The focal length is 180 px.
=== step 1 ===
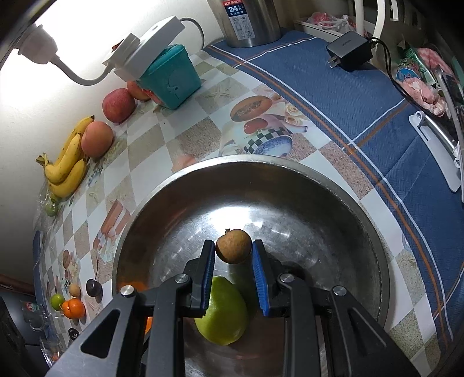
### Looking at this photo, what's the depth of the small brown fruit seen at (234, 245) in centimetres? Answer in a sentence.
From the viewpoint of this photo, the small brown fruit seen at (234, 245) is 11.5cm away.

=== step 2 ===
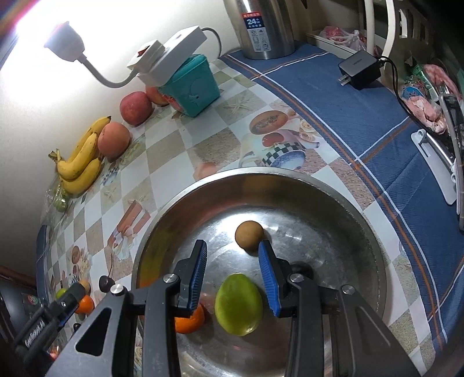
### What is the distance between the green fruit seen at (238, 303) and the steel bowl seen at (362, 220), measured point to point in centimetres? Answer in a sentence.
The distance separating the green fruit seen at (238, 303) and the steel bowl seen at (362, 220) is roughly 11.5cm.

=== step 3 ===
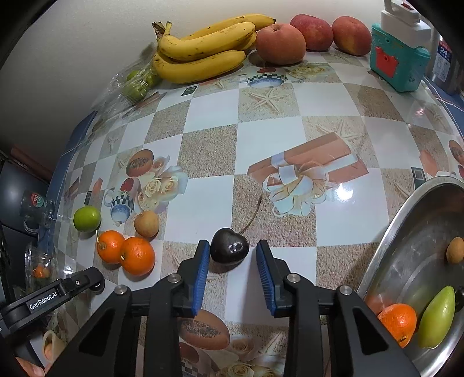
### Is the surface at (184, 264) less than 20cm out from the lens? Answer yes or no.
Yes.

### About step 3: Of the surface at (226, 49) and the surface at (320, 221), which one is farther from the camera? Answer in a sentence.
Comparing how far the surface at (320, 221) and the surface at (226, 49) are from the camera, the farther is the surface at (226, 49).

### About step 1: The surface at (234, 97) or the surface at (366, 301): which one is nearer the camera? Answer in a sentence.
For the surface at (234, 97) versus the surface at (366, 301), closer to the camera is the surface at (366, 301).

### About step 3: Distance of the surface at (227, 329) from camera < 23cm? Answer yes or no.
Yes.

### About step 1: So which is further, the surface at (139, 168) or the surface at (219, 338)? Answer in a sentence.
Between the surface at (139, 168) and the surface at (219, 338), the greater distance from the camera belongs to the surface at (139, 168).

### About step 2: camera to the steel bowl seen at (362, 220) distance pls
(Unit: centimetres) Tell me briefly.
The depth of the steel bowl seen at (362, 220) is 11.0cm.

